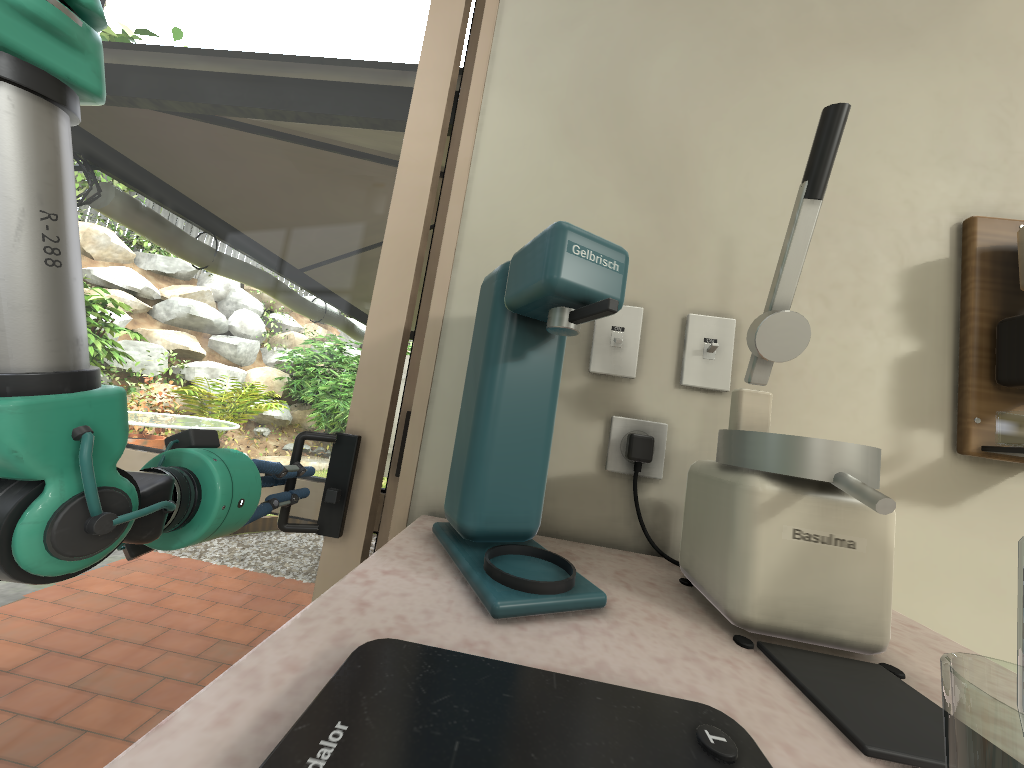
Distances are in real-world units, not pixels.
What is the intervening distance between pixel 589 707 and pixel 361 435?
497 millimetres

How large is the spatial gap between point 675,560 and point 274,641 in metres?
0.46

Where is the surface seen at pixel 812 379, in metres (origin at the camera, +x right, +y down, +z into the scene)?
(0.454, -0.007, 0.544)

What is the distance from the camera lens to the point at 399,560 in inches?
14.75

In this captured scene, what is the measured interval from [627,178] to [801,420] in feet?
1.53

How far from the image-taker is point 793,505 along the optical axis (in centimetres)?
32.3

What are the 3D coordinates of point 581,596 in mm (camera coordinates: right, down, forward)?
(63, 193, 327)

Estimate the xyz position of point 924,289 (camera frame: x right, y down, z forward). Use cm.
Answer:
(62.8, -14.4, 54.8)

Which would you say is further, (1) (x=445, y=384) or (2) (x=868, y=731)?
(1) (x=445, y=384)

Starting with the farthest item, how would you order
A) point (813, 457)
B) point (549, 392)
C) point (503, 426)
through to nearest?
point (549, 392) > point (503, 426) > point (813, 457)

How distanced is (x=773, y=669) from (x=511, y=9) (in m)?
0.99

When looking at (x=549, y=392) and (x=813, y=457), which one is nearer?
(x=813, y=457)

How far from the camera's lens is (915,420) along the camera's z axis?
52.8cm

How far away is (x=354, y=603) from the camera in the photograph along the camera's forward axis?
0.932ft

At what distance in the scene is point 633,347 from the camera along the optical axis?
55.9 centimetres

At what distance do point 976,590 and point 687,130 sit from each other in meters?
0.80

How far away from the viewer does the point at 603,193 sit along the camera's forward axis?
1.967 ft

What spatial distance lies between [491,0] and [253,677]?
3.189 ft

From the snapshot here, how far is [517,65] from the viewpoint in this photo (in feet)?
2.09

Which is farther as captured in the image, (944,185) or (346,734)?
(944,185)

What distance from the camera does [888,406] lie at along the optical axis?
53.3 centimetres

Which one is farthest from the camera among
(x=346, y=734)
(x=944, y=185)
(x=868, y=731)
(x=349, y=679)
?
(x=944, y=185)

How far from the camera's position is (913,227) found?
56.0 cm
